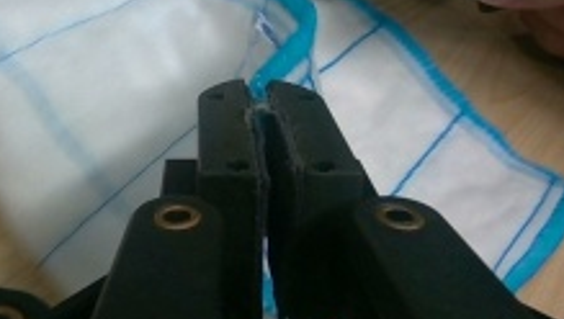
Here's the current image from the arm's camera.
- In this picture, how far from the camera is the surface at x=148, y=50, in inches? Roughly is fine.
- 7 inches.
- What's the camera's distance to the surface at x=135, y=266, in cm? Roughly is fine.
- 6 centimetres.
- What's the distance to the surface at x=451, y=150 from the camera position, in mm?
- 210 millimetres.
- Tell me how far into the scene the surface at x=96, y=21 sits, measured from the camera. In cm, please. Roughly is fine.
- 17 centimetres.
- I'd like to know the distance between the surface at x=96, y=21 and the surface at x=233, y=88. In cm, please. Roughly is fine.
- 8 centimetres.
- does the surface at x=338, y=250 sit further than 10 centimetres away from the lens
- No.
